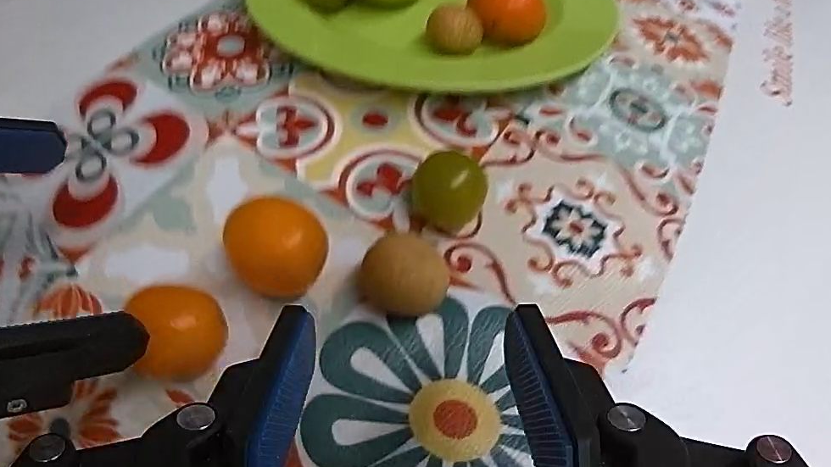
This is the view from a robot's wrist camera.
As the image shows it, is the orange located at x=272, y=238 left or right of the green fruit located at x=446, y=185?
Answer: Left
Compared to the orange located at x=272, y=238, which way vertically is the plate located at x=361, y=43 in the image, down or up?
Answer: Up
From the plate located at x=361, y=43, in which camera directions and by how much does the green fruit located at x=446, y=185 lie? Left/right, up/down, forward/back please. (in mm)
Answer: 37 millimeters right, 69 millimeters down and 69 millimeters back
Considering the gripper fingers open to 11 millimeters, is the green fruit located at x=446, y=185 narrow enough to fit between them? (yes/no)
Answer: No
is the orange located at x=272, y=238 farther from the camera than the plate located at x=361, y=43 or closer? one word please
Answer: Closer
